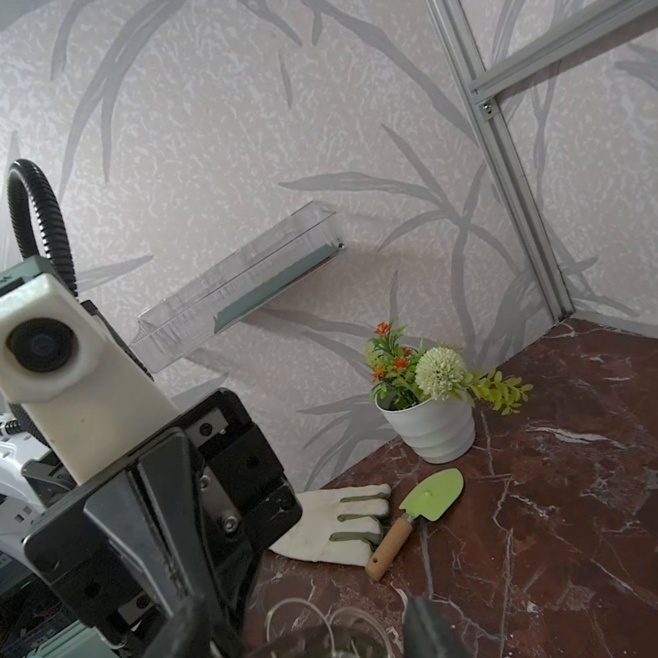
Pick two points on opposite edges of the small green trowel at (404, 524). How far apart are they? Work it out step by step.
Physical size ≈ 18.2 cm
Opposite edges: (366, 565), (457, 470)
Size in the image = √((457 − 366)² + (565 − 470)²) = 132 px
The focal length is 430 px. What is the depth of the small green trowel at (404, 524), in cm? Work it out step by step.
Distance = focal length × physical size ÷ size in the image = 430 × 18.2 ÷ 132 = 59.3 cm
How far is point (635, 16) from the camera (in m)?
0.398
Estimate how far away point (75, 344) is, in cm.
15.2
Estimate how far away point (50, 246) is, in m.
0.182
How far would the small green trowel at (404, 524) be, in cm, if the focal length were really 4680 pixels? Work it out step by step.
Distance = focal length × physical size ÷ size in the image = 4680 × 18.2 ÷ 132 = 645.3 cm
